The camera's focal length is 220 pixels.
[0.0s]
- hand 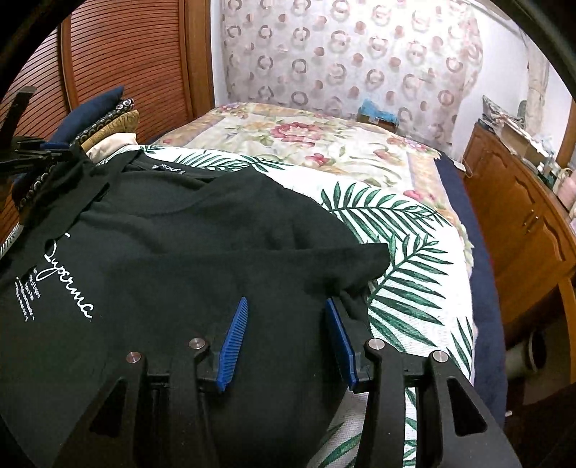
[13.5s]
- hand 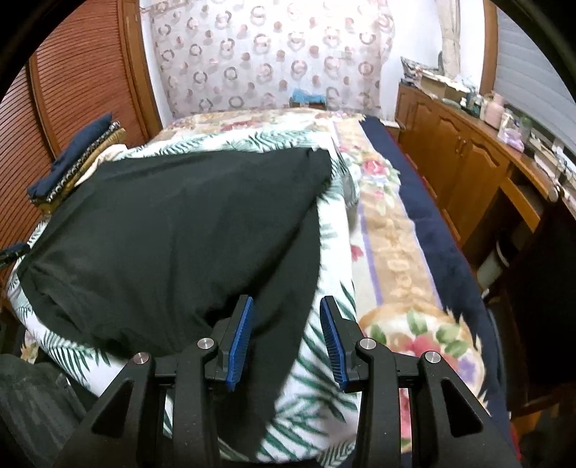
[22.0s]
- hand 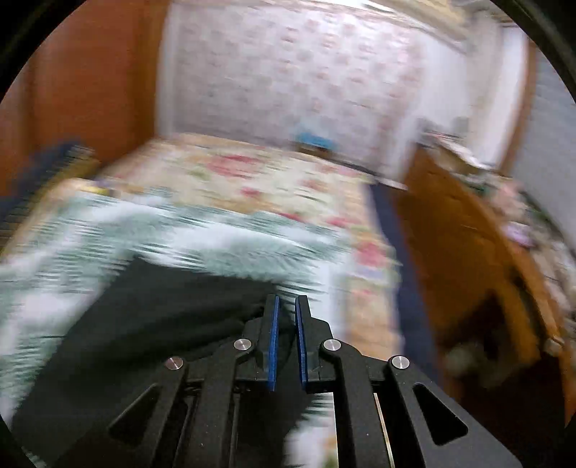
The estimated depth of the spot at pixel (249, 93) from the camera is 162.4 cm.
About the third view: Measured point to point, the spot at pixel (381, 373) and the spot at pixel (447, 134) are 227.7 cm apart.
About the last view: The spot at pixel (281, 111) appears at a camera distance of 171.3 cm.
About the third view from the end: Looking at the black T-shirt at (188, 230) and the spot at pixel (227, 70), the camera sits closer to the black T-shirt at (188, 230).
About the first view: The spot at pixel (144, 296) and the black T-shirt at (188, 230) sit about 5.4 cm from each other.
